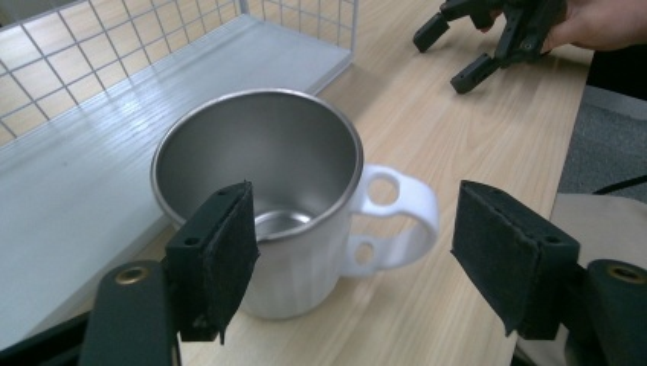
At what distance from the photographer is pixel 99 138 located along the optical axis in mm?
261

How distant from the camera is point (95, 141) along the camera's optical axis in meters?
0.258

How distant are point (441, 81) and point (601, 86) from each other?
1.521m

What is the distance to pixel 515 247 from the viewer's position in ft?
0.245

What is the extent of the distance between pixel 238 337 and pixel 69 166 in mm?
179

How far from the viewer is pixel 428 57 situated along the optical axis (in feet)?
1.233

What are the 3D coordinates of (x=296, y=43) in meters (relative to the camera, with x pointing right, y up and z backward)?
(-0.029, 0.151, -0.357)

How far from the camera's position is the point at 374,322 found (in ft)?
0.640

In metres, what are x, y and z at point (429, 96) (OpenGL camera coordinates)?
(0.106, 0.086, -0.330)

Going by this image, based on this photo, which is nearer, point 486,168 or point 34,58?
point 486,168

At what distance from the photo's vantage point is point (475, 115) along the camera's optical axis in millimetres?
314

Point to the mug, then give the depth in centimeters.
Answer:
(260,176), 19.8 centimeters

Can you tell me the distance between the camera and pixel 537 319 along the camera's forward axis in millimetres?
72

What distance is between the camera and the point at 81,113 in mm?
278

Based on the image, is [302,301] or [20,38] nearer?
[302,301]

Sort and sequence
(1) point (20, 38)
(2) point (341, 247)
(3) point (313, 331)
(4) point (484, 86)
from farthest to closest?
1. (1) point (20, 38)
2. (4) point (484, 86)
3. (3) point (313, 331)
4. (2) point (341, 247)

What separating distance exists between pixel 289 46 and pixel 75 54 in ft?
0.772

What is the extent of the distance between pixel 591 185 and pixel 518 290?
4.644ft
